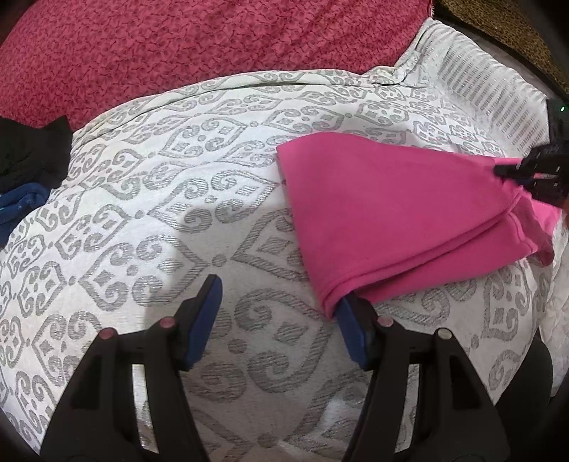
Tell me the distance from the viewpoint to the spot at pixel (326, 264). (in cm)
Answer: approximately 11 centimetres
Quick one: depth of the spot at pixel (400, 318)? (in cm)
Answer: approximately 11 centimetres
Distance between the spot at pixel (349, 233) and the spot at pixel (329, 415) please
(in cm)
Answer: approximately 10 centimetres
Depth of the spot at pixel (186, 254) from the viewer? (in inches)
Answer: approximately 5 inches
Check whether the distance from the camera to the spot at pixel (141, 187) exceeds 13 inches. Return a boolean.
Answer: false
